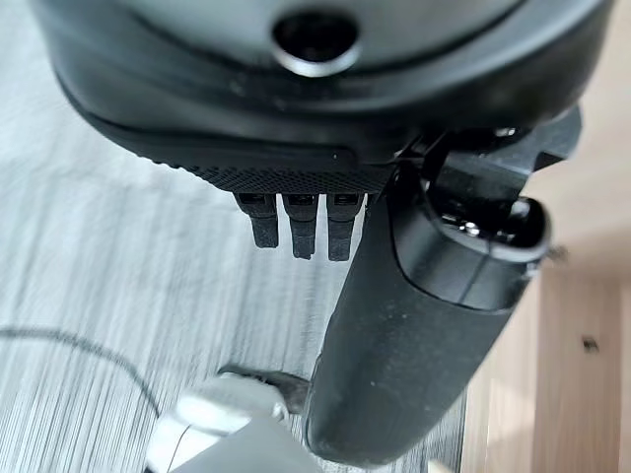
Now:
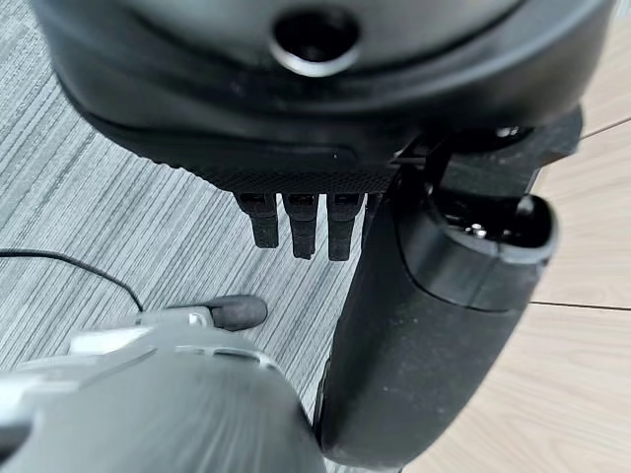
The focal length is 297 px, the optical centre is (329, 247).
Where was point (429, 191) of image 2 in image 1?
on the gripper
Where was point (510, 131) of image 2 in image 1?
on the gripper
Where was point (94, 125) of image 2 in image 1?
on the gripper
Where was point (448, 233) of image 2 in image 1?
on the gripper
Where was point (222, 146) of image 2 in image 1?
on the gripper
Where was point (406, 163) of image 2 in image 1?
on the gripper
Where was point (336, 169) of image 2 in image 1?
on the gripper
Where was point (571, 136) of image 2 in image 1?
on the gripper
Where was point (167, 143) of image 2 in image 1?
on the gripper
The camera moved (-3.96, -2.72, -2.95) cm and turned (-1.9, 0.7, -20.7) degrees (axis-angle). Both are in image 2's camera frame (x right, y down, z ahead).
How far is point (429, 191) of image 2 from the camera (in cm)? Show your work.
In image 1: it moves with the camera, so can't triangulate
Estimated depth: about 5.7 cm
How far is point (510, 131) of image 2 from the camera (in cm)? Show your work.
In image 1: it moves with the camera, so can't triangulate
Estimated depth: about 5.3 cm
